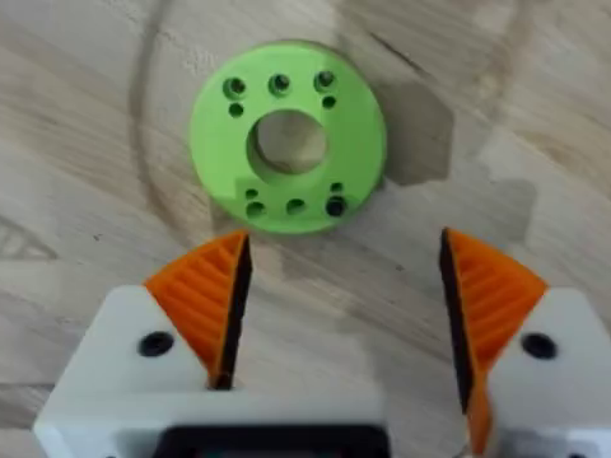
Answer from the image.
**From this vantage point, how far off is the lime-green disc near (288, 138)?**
8.8 inches

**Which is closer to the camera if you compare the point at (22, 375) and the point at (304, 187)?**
the point at (304, 187)

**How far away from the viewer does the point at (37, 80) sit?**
8.6 inches

